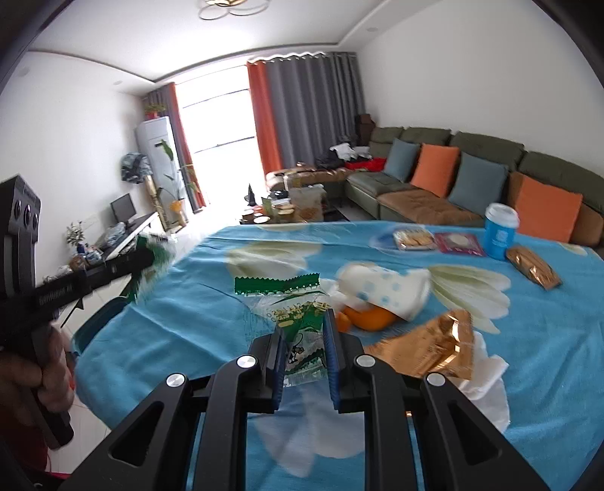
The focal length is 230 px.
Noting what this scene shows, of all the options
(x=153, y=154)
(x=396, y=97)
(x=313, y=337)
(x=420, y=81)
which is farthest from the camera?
(x=153, y=154)

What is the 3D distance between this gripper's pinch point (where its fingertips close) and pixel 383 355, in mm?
98

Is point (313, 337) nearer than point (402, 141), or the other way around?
point (313, 337)

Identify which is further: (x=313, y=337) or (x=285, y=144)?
(x=285, y=144)

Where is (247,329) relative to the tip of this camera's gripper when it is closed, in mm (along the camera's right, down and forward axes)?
(-62, 37, 108)

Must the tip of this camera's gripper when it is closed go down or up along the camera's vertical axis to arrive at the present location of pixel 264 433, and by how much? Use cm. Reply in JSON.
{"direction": "down", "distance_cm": 9.4}

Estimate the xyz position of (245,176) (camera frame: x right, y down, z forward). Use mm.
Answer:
(-985, -1431, 3625)

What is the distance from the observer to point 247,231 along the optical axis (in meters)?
0.466

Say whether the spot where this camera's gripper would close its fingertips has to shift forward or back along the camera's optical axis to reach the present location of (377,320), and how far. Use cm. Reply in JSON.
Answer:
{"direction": "forward", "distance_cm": 7.9}

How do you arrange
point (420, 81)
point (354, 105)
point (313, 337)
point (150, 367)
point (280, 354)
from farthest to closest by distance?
point (354, 105), point (420, 81), point (150, 367), point (313, 337), point (280, 354)

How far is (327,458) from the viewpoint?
0.117m

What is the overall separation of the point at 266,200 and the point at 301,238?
908mm

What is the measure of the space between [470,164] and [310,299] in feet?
5.351

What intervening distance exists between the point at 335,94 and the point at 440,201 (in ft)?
9.189

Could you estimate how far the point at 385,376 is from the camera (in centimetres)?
6.8

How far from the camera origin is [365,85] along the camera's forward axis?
2.786 m

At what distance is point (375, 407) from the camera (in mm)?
53

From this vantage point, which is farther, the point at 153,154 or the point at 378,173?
the point at 153,154

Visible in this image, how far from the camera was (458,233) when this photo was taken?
332 mm

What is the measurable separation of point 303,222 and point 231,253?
754 millimetres

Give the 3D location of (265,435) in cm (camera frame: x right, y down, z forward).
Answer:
(-2.9, 13.1, 13.7)

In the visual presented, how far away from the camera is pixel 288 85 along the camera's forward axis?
2811mm

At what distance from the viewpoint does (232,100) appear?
293.0 centimetres

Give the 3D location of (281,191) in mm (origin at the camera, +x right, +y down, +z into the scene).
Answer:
(-169, -526, 1691)

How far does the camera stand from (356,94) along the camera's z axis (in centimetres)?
297.5

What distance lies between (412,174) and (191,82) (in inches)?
140.65

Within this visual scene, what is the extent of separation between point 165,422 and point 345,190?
2.445 meters
